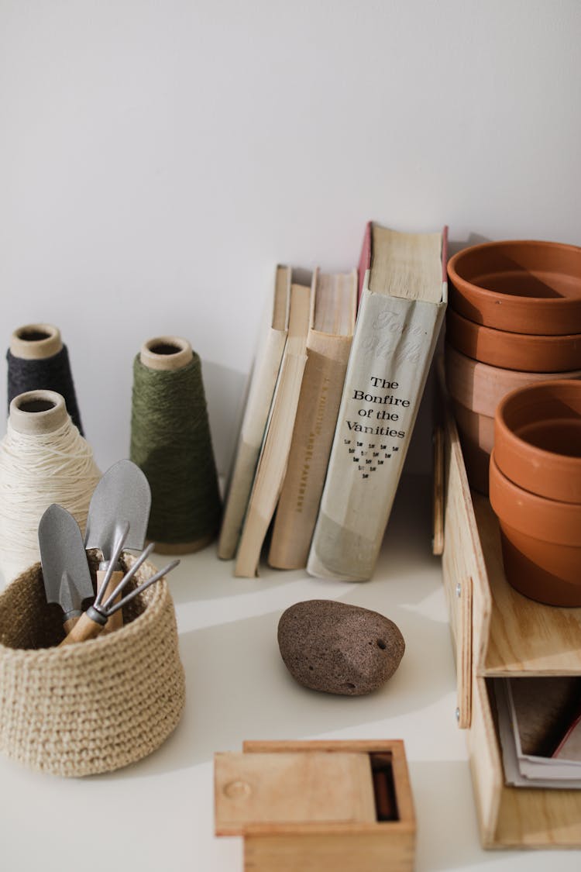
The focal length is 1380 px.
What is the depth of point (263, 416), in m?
1.021
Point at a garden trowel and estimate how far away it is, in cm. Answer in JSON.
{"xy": [114, 520], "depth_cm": 94.8}
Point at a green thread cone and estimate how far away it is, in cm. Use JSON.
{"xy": [176, 453], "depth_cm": 104.7}
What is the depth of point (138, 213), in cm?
107.5
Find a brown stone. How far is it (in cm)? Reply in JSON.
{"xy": [338, 646], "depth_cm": 93.1}
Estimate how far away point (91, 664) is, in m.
0.839
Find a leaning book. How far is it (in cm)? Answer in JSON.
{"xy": [379, 396], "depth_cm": 97.9}
